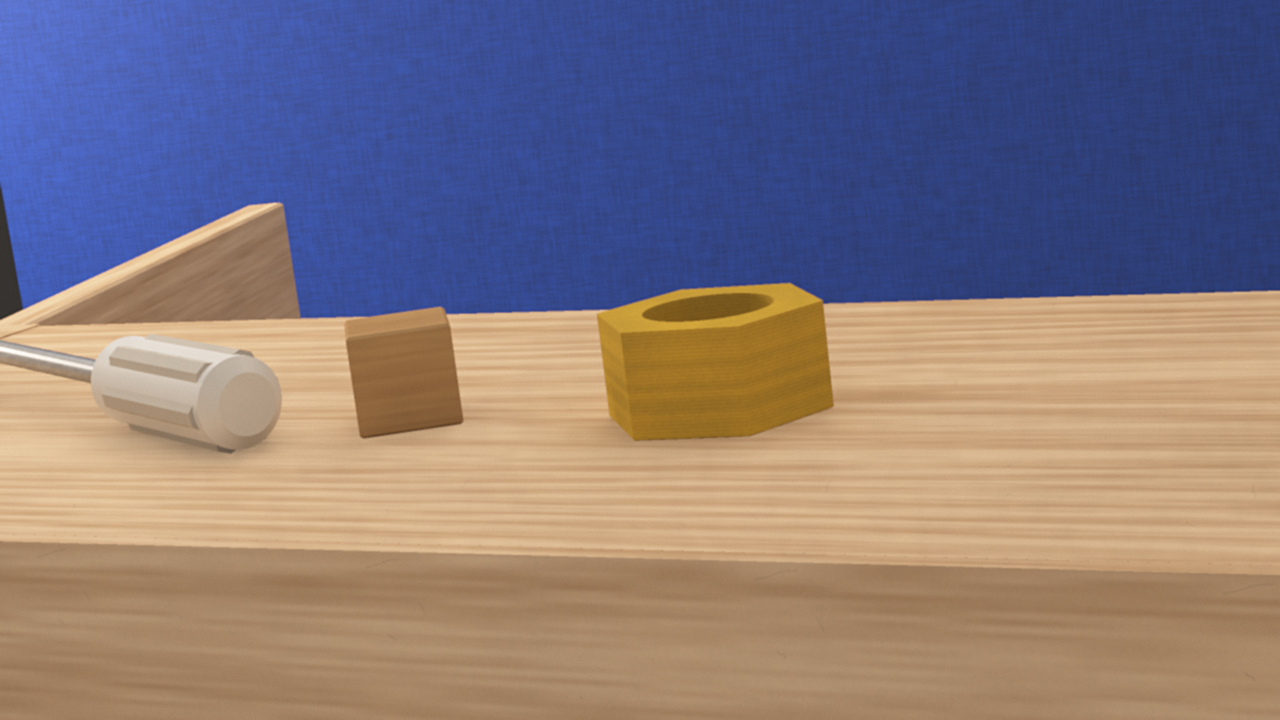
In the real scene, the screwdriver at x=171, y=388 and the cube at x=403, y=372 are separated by 5 cm, point to point.
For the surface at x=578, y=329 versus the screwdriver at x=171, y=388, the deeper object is the surface at x=578, y=329.
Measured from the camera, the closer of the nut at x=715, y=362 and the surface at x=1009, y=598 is the surface at x=1009, y=598.
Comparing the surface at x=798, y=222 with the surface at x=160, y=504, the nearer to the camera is the surface at x=160, y=504.
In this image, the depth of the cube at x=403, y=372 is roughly 44 cm.
